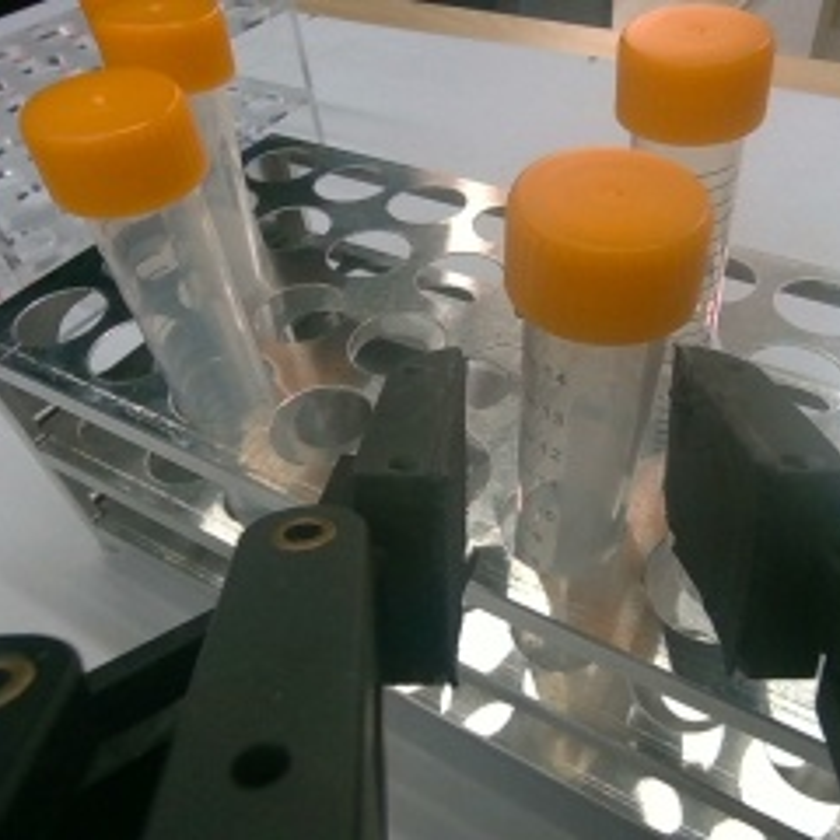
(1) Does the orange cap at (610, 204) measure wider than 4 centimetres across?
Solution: No.
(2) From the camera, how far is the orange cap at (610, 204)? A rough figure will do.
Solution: Estimated at 7 centimetres.
